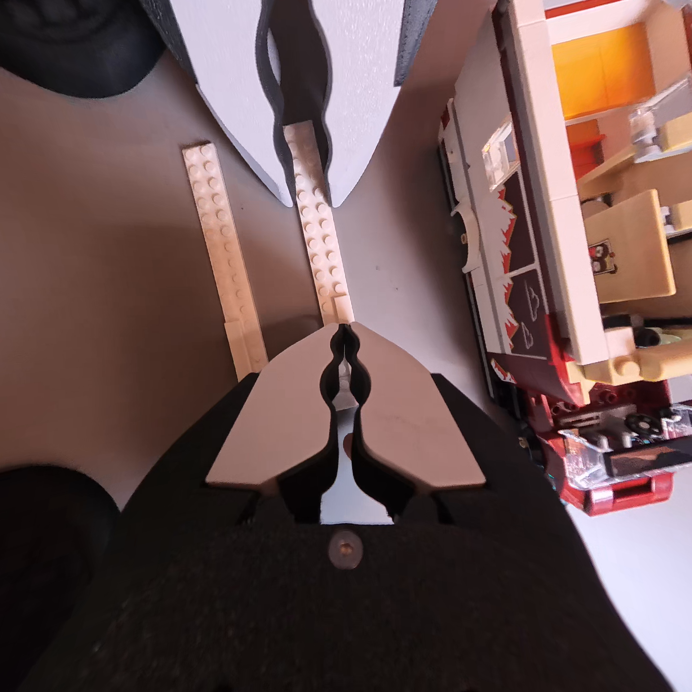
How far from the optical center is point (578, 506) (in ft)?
0.40

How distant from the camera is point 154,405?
0.16 metres

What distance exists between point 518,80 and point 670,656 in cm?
28.6

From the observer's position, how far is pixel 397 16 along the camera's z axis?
0.08 metres

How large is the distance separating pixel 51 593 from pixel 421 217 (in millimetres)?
260

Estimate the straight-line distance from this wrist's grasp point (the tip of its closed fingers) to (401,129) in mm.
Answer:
105

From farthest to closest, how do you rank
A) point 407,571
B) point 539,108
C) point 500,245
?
point 500,245 → point 539,108 → point 407,571

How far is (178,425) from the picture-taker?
15.6 cm

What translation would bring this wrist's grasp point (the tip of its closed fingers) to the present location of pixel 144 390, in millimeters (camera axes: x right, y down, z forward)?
(-108, 32, 11)

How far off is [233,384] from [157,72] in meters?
0.16

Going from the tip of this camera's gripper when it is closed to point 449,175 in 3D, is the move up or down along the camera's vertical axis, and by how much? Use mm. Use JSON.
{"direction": "up", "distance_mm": 75}

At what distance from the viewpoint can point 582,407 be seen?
12.7 cm

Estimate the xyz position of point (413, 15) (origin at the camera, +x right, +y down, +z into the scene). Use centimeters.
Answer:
(1.9, -9.5, 8.3)

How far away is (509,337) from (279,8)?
0.20 metres

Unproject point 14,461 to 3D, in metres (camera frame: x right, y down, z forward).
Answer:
(-0.180, 0.063, 0.158)

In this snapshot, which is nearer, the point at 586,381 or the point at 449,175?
the point at 586,381

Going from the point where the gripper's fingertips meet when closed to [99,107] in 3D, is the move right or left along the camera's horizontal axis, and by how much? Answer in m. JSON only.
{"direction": "left", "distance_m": 0.125}

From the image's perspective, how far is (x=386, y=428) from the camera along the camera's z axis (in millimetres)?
77

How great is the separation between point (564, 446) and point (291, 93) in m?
0.20

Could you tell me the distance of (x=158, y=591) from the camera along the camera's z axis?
4.5 centimetres

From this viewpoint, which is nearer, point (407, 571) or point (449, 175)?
point (407, 571)

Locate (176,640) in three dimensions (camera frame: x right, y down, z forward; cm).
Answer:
(-2.3, 4.1, 4.0)

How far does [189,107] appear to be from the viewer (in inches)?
5.81

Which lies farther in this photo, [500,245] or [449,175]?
[449,175]

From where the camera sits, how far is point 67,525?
14.2 cm

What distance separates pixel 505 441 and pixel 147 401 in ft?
0.55

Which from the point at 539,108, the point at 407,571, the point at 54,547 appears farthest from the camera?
the point at 54,547
